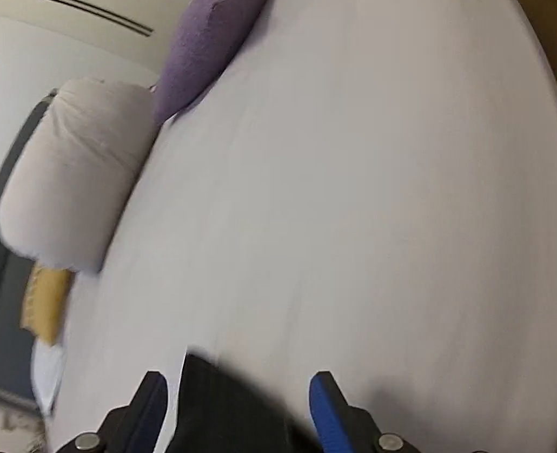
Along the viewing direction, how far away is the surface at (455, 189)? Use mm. approximately 181 millimeters
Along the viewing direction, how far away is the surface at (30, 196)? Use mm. approximately 884 millimeters
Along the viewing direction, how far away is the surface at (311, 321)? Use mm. approximately 225 millimeters
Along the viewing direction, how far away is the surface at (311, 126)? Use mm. approximately 329 millimeters
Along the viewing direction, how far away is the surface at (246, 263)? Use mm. approximately 315 millimeters
